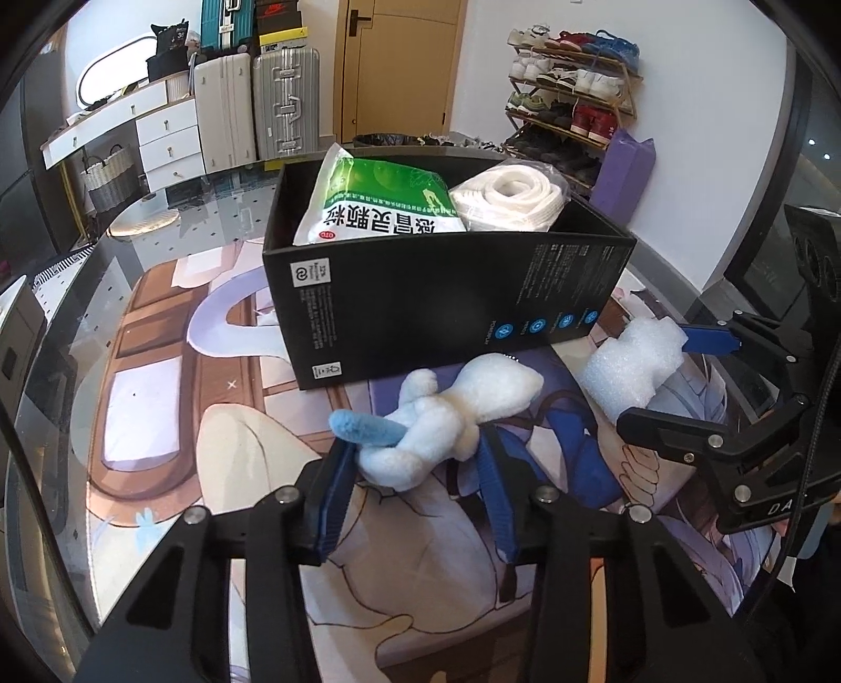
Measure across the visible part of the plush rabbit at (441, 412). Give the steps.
True span ~ 3.8 cm
Edge pixels: (419, 369), (466, 460)
Span in the image = sqrt((466 - 419)**2 + (460 - 369)**2) = 102 px
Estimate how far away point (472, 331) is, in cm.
15.1
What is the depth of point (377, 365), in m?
0.149
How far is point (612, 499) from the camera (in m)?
0.123
